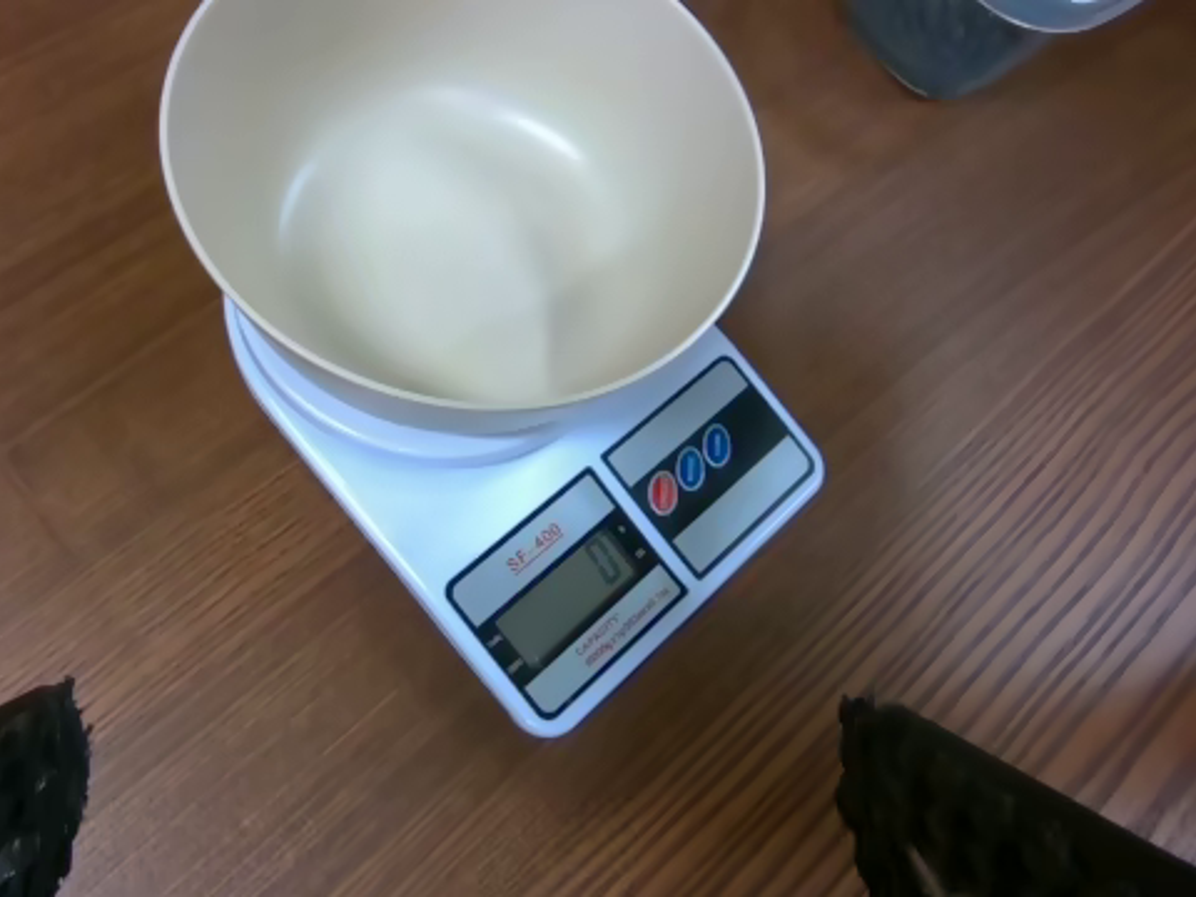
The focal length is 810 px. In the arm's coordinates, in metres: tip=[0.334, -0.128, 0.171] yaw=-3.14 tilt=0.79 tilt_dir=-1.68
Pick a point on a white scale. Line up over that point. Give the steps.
White scale: at (564, 534)
Spot straight below the gripper: (412, 730)
Gap right in the image ≈ 0.048 m
Gap up in the image ≈ 0.064 m
Image right, in the arm's axes = (cos(yaw), sin(yaw)) = (cos(-3.14), sin(-3.14)) = (-1.000, -0.002)
Image up, in the arm's axes = (-sin(yaw), cos(yaw)) = (0.002, -1.000)
Move = gap right * image right + gap up * image up = 0.048 * (-1.000, -0.002) + 0.064 * (0.002, -1.000) = (-0.048, -0.064) m
Target = tip + move = (0.334, -0.128) + (-0.048, -0.064) = (0.286, -0.192) m
Distance to move = sqrt((-0.048)^2 + (-0.064)^2) = 0.080 m
Lined up already (within 0.02 m)? 0.080 >= 0.02, so no
